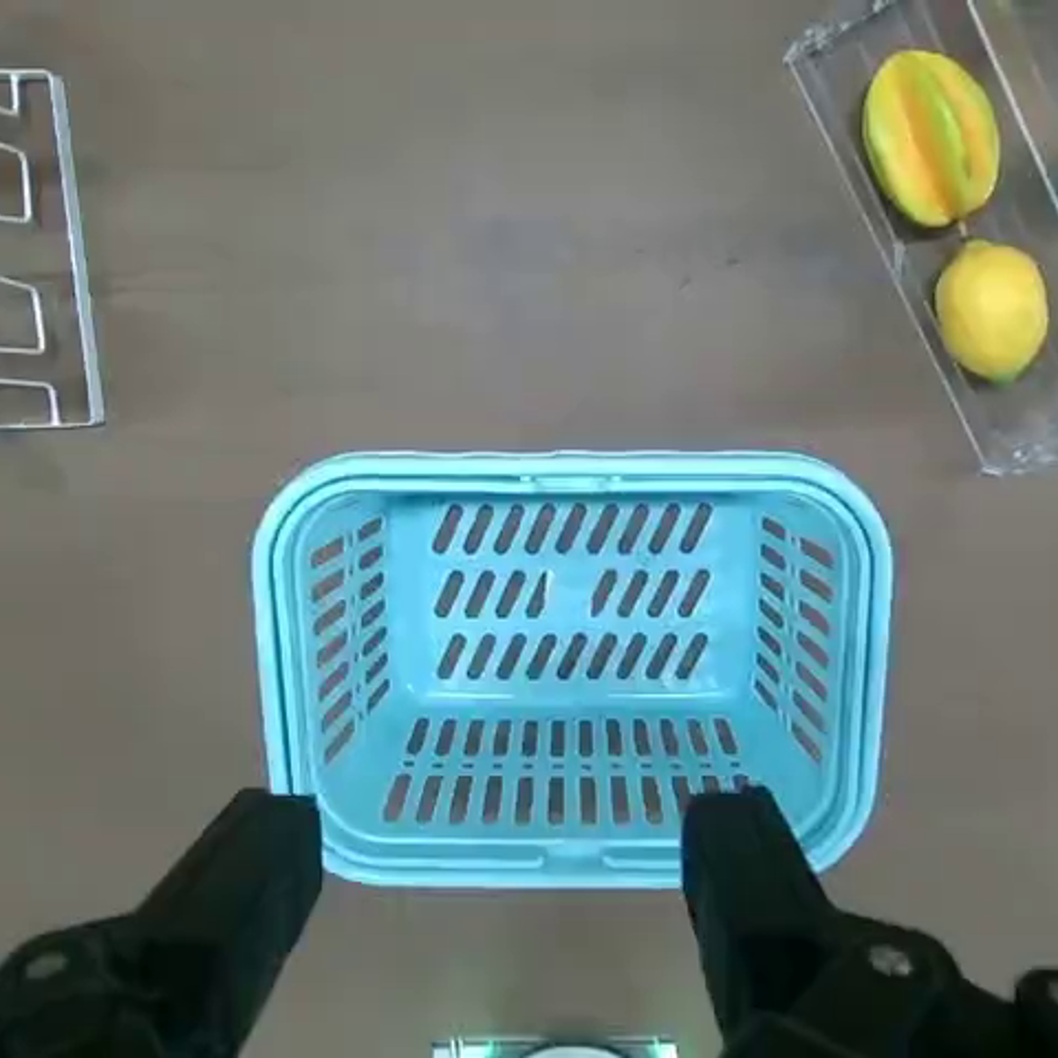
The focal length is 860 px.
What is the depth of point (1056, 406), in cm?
58.3
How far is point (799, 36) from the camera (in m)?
0.54
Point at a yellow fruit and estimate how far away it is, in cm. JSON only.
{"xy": [931, 120], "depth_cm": 49.1}
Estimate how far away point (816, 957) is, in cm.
9.7
